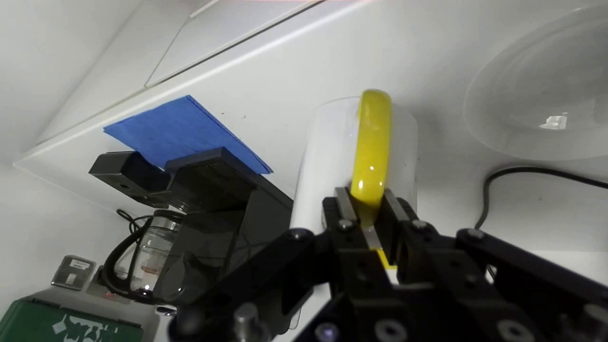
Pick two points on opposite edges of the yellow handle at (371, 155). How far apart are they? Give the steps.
Actual size ≈ 1.6 cm
Endpoints: (355, 154), (388, 157)
Size in pixels = √((388 - 355)² + (157 - 154)²) = 33 px
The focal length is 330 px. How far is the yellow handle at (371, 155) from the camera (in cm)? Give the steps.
Depth = focal length × actual size / size in pixels = 330 × 1.6 / 33 = 16.0 cm
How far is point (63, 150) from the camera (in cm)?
71.2
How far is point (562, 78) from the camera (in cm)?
28.7
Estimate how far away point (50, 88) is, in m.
0.95
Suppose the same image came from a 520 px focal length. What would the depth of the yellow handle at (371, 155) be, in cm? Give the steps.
Depth = focal length × actual size / size in pixels = 520 × 1.6 / 33 = 25.2 cm
